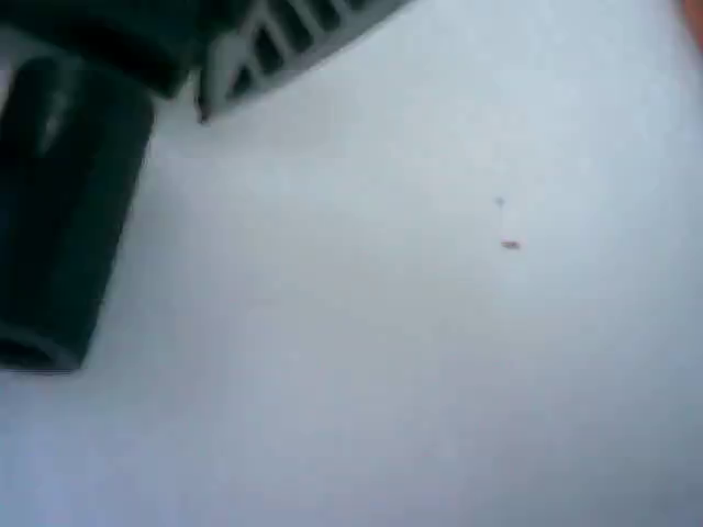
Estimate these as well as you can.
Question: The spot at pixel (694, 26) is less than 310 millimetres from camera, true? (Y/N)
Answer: Y

